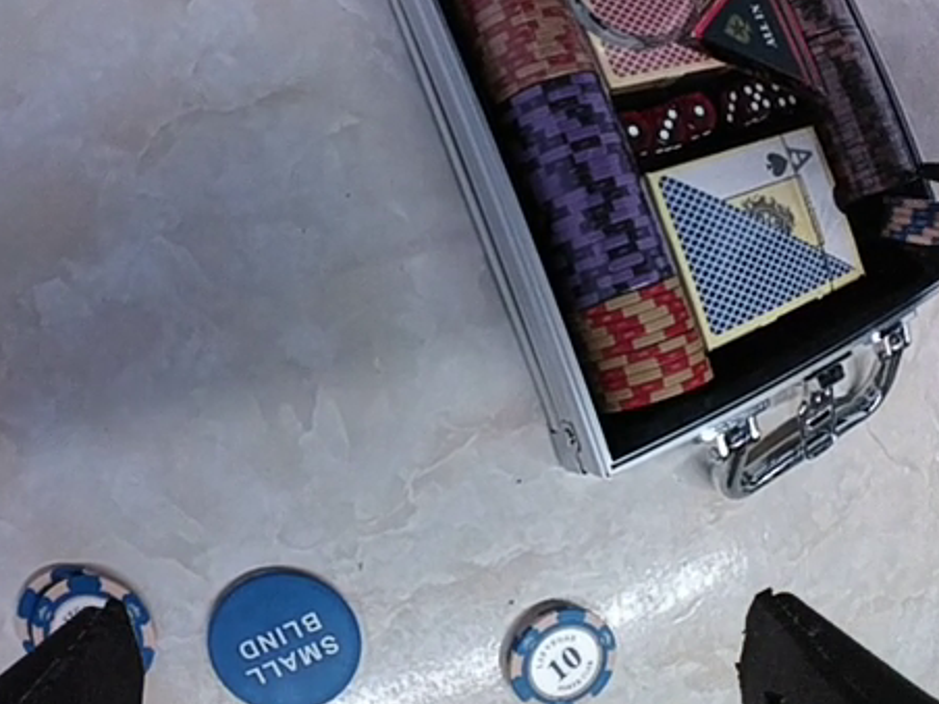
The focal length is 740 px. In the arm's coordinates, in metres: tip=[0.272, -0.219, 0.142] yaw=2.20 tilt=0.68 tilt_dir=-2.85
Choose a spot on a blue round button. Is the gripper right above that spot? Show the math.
Blue round button: pixel (285, 634)
Where the gripper would land: (325, 523)
Gap right in the picture ≈ -0.014 m
Gap up in the picture ≈ -0.035 m
Picture right, in the arm's axes = (cos(yaw), sin(yaw)) = (cos(2.20), sin(2.20)) = (-0.589, 0.808)
Picture up, in the arm's axes = (-sin(yaw), cos(yaw)) = (-0.808, -0.589)
Move = gap right × picture right + gap up × picture up = -0.014 × (-0.589, 0.808) + (-0.035) × (-0.808, -0.589) = (0.037, 0.009) m
Target = tip + move = (0.272, -0.219) + (0.037, 0.009) = (0.309, -0.210) m
Length of the move = √(0.037² + 0.009²) = 0.038 m
Lined up (within 0.02 m)? 0.038 ≥ 0.02, so no
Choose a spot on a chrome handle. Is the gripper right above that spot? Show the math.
Chrome handle: pixel (825, 416)
Where the gripper would land: (325, 523)
Gap right in the picture ≈ 0.189 m
Gap up in the picture ≈ 0.026 m
Picture right, in the arm's axes = (cos(yaw), sin(yaw)) = (cos(2.20), sin(2.20)) = (-0.589, 0.808)
Picture up, in the arm's axes = (-sin(yaw), cos(yaw)) = (-0.808, -0.589)
Move = gap right × picture right + gap up × picture up = 0.189 × (-0.589, 0.808) + 0.026 × (-0.808, -0.589) = (-0.132, 0.137) m
Target = tip + move = (0.272, -0.219) + (-0.132, 0.137) = (0.140, -0.082) m
Length of the move = √((-0.132)² + 0.137²) = 0.190 m
Lined up (within 0.02 m)? 0.190 ≥ 0.02, so no
